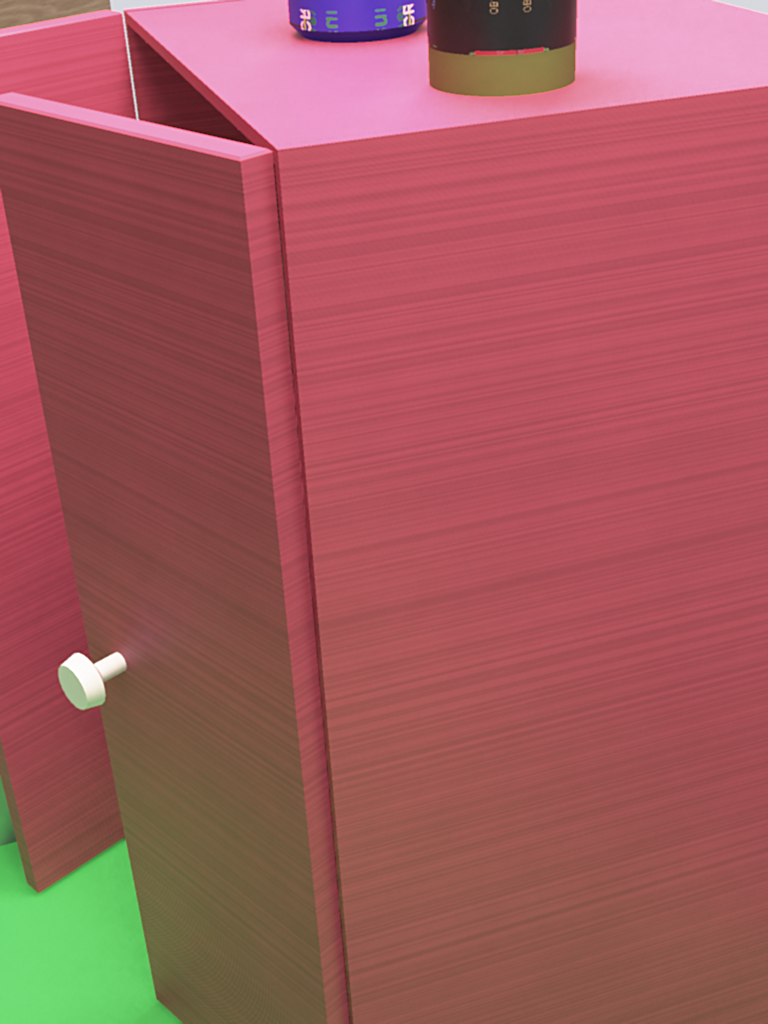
For this photo, is pixel (738, 171) or pixel (14, 10) closer to the camera? pixel (738, 171)
Does pixel (445, 981) fall at a range of less than 400 millimetres from the camera? True or false? false
How far from the camera would you say pixel (503, 754) is in millimeters? Roughly is fine. 603 millimetres
Need depth of pixel (477, 600) from the camera. Use millimeters. Roughly is fine. 557 millimetres
How far is pixel (205, 375) to pixel (738, 171) in millimeters? Roughly is fine. 217 millimetres
How far does the camera sit from pixel (60, 186) in millimeters? Roughly is fine. 523 millimetres
Give the 3D distance separating pixel (503, 754) and pixel (445, 981). Use millimeters. Roughly is fine. 140 millimetres
